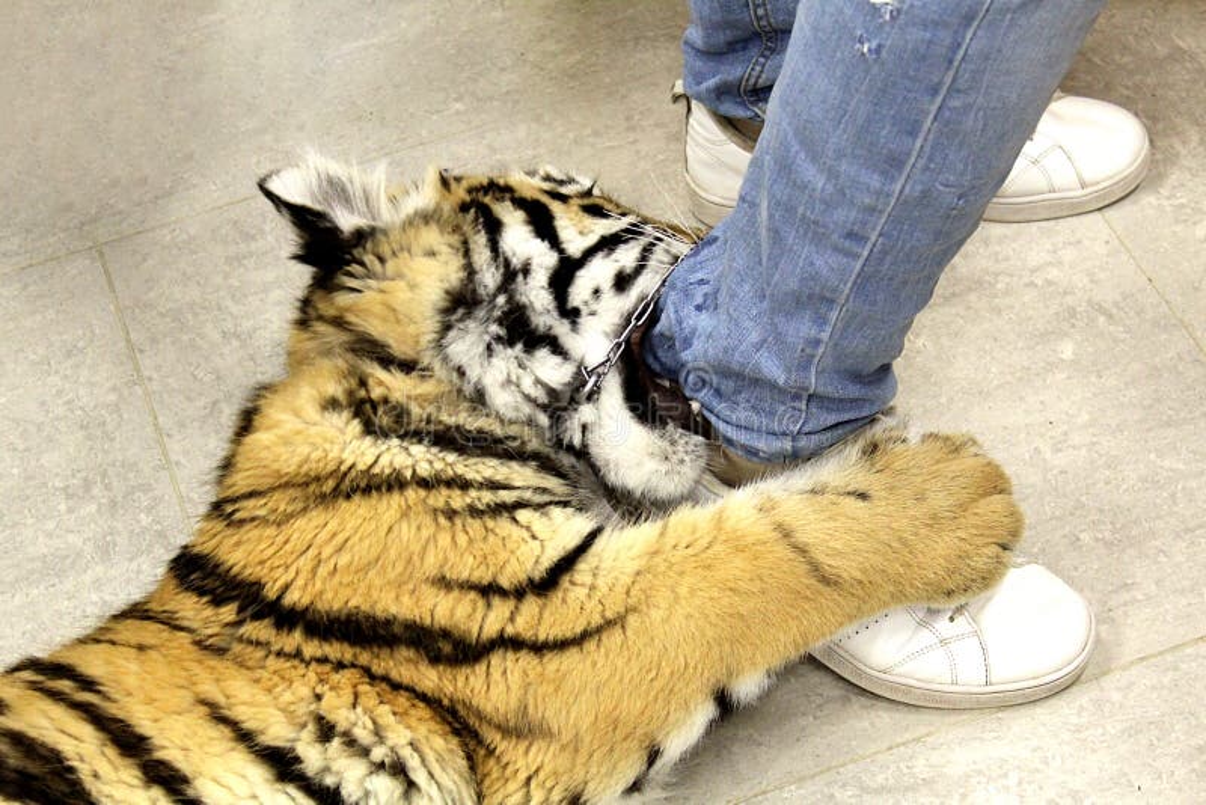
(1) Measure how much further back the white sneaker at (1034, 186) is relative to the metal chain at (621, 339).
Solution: The distance from the camera to the white sneaker at (1034, 186) minus the distance to the metal chain at (621, 339) comes out to 182 mm.
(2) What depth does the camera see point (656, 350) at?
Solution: As far as I can tell, point (656, 350) is 869 mm from the camera.
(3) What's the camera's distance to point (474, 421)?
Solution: From the viewpoint of this photo, point (474, 421) is 854 mm away.
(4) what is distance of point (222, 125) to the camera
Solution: In camera coordinates, point (222, 125) has a depth of 1176 mm.
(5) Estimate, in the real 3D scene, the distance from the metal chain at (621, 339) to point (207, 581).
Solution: Measured point to point, the metal chain at (621, 339) and point (207, 581) are 236 mm apart.
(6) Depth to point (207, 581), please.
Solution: Along the camera's viewing axis, point (207, 581) is 826 mm out.
